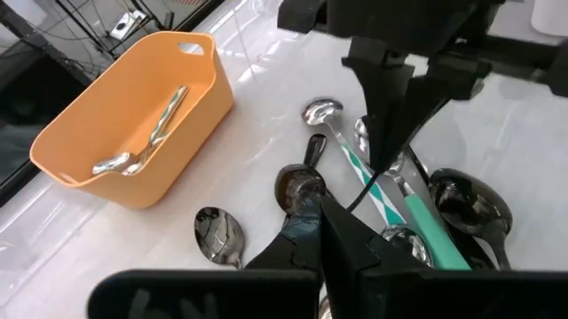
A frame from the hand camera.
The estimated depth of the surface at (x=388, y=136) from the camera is 189 mm.
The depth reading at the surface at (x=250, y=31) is 454 mm.
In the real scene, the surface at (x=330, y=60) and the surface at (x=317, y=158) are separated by 148 mm, point to point.
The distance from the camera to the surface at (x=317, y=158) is 273 mm.
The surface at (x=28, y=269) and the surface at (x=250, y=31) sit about 421 mm from each other.
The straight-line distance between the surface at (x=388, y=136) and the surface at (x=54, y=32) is 3814 mm.
